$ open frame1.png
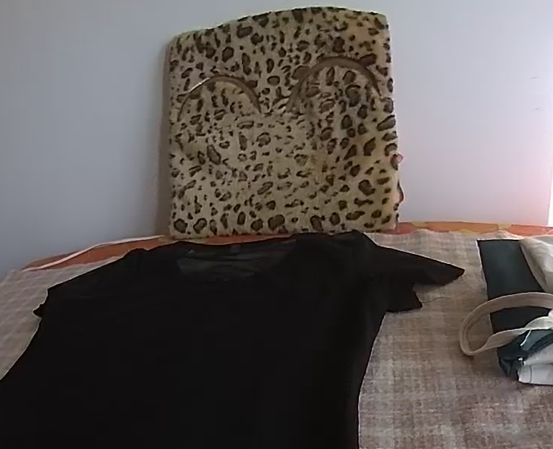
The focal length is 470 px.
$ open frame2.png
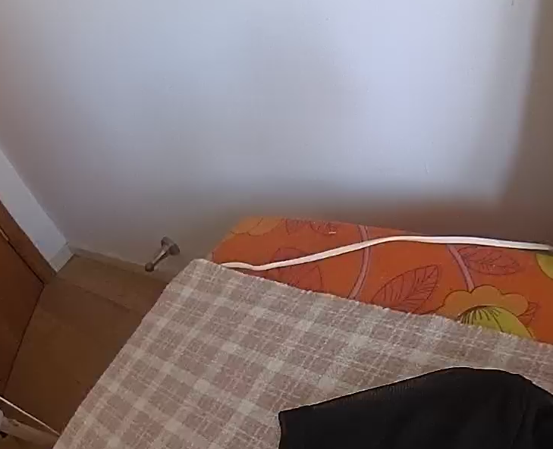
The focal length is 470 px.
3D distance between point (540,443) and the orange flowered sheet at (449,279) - 6.0 in
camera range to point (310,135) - 20.3 in
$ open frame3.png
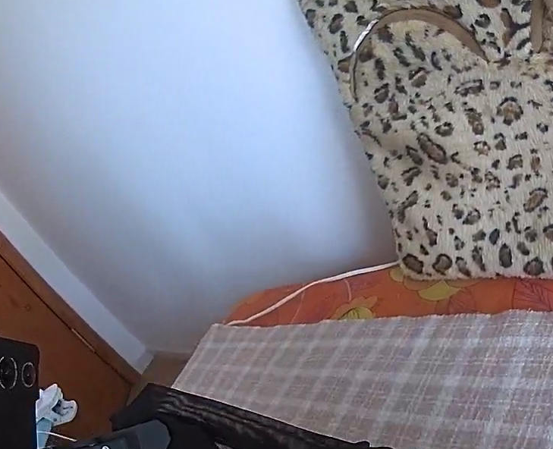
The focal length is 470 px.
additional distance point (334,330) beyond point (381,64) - 2.9 in
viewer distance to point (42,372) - 58.5 in
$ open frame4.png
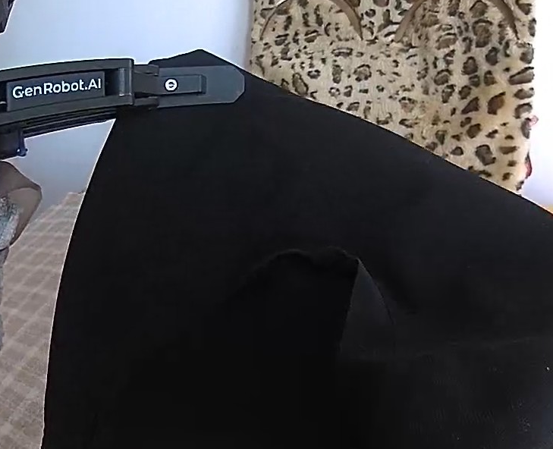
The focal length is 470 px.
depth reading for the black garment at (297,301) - 6.5 in
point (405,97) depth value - 20.6 in
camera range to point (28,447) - 11.8 in
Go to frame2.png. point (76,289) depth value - 52.6 in
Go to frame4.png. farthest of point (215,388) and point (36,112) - point (215,388)
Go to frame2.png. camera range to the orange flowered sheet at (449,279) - 12.6 in
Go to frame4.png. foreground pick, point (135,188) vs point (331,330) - point (331,330)
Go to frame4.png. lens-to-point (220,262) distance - 7.3 in
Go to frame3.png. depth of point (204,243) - 37.1 in
